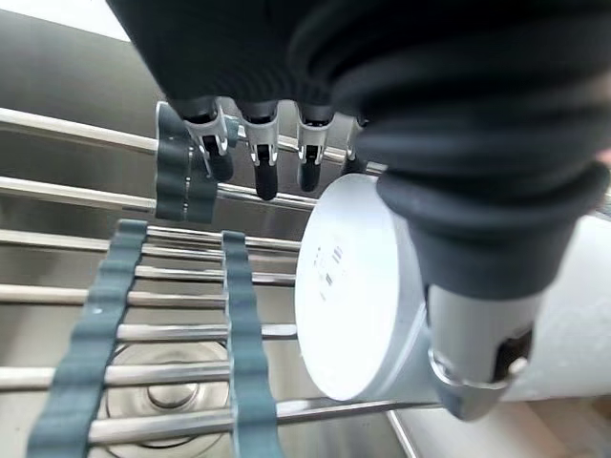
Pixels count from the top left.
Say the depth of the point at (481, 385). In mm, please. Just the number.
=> 67
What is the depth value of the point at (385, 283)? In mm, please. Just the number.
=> 75
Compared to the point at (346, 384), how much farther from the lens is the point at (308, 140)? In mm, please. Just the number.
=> 61
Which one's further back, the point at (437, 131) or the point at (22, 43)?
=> point at (22, 43)
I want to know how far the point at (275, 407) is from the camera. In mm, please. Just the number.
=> 104
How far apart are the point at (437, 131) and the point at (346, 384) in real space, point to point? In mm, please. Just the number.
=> 73
